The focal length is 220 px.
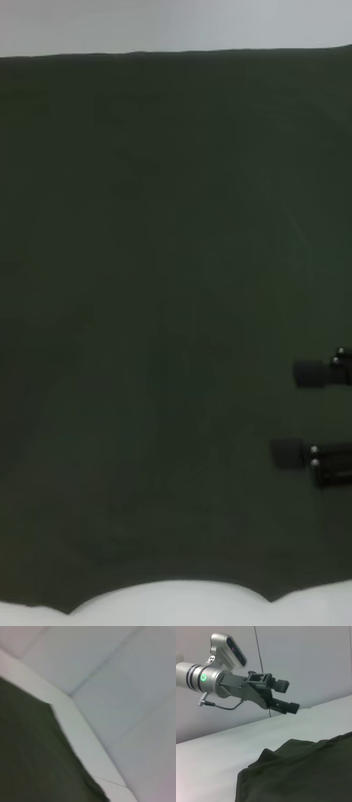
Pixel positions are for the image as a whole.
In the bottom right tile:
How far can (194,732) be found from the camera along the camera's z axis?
83.1 centimetres

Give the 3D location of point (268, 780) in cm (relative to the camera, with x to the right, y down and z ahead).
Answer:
(1.0, 14.0, 46.6)

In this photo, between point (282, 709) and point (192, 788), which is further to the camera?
point (192, 788)

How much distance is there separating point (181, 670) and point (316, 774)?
351 millimetres

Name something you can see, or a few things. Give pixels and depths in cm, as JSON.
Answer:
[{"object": "worktop", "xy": [203, 765], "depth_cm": 59.5}, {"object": "shirt", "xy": [313, 772], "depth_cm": 46.2}]

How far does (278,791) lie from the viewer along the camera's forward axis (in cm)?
42.7

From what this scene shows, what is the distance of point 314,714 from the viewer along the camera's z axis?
2.676ft

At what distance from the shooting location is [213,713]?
0.83m

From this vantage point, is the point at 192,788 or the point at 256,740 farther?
the point at 256,740

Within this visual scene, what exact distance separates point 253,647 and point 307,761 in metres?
0.48

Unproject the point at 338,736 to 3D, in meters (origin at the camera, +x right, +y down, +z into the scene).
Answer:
(0.202, 0.061, 0.597)

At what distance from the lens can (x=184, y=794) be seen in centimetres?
48.4

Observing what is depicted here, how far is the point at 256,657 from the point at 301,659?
7.11 inches

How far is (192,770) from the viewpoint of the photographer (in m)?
0.58

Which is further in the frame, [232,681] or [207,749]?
[207,749]

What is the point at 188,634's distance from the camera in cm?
73.4

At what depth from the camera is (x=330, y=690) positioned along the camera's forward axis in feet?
3.09

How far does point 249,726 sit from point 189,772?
0.30 meters
